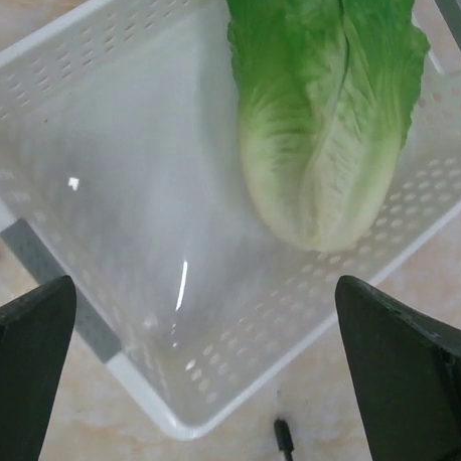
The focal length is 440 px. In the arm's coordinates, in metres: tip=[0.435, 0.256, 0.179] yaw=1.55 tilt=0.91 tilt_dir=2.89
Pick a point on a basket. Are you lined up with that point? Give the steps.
Basket: at (82, 131)
Where the gripper would land if lowered straight down: (144, 254)
Error right in the picture ≈ -0.042 m
Error up in the picture ≈ 0.081 m
Picture right, in the arm's axes = (cos(yaw), sin(yaw)) = (cos(1.55), sin(1.55)) = (0.021, 1.000)
Picture up, in the arm's axes = (-sin(yaw), cos(yaw)) = (-1.000, 0.021)
Move = error right · picture right + error up · picture up = -0.042 · (0.021, 1.000) + 0.081 · (-1.000, 0.021) = (-0.082, -0.040) m
Target = tip + move = (0.435, 0.256) + (-0.082, -0.040) = (0.353, 0.216) m
Length of the move = √((-0.082)² + (-0.040)²) = 0.091 m
Lined up (within 0.02 m)? 0.091 ≥ 0.02, so no
